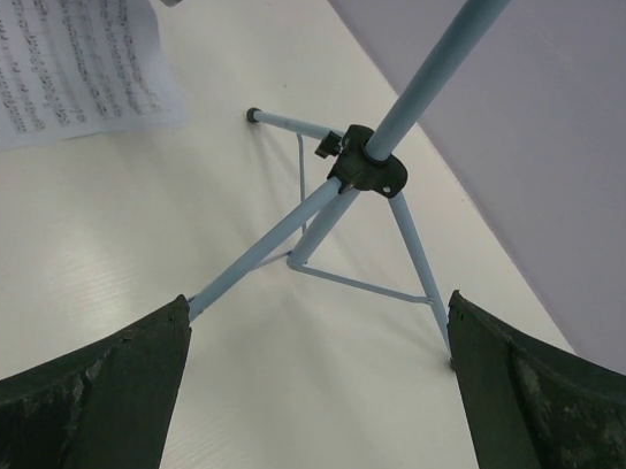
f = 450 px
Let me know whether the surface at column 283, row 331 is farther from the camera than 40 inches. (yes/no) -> no
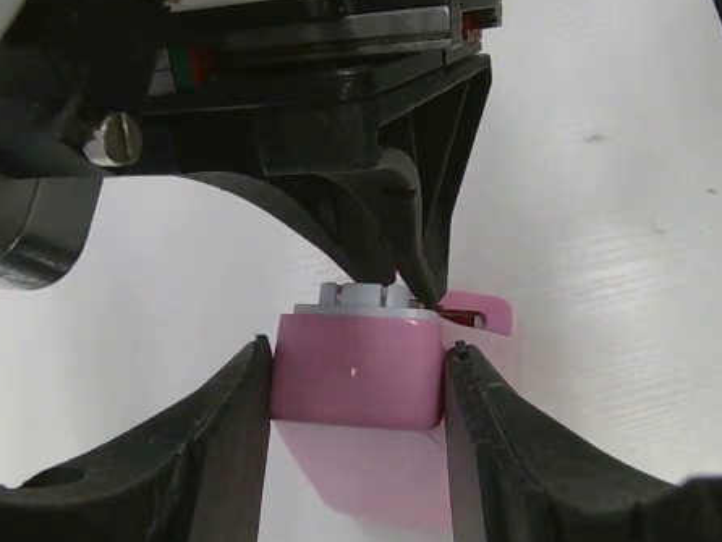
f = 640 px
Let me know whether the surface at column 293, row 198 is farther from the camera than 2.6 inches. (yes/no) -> yes
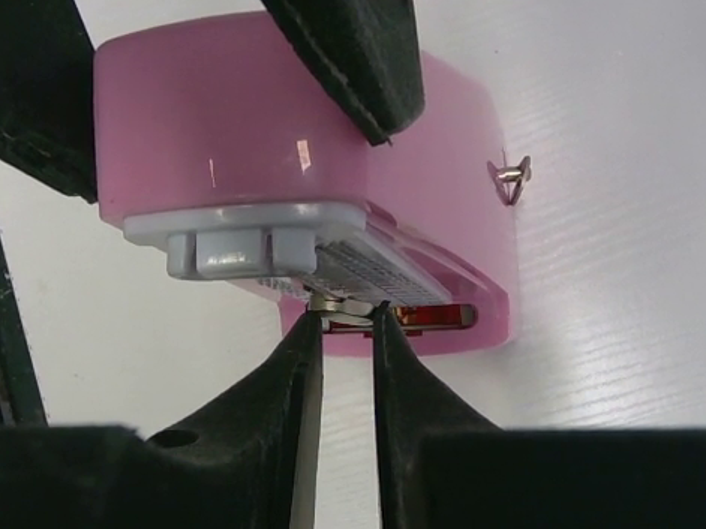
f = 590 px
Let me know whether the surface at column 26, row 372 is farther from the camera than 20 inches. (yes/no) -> no
